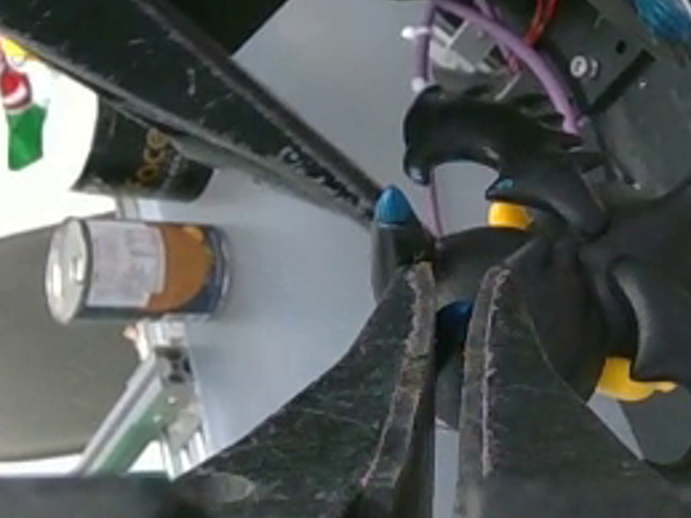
Let me know whether the spot at pixel (14, 1) is farther from the camera than 3 inches.
Options: No | Yes
Yes
How much more depth does the spot at pixel (281, 233) have than the spot at pixel (652, 455)?
Options: 21.6 inches | 11.3 inches
11.3 inches
Camera-to-spot at pixel (326, 81) range?
Options: 27.2 inches | 7.2 inches | 14.0 inches
27.2 inches
What's the distance from my viewpoint to the spot at pixel (276, 222)?
Options: 14.4 inches | 7.1 inches | 3.5 inches | 29.1 inches
29.1 inches
What's the camera depth reading for the spot at pixel (604, 367)?
Options: 4.1 inches | 6.4 inches
6.4 inches
Distance of the spot at pixel (561, 444) from camera < 7 inches?
Options: No | Yes
Yes
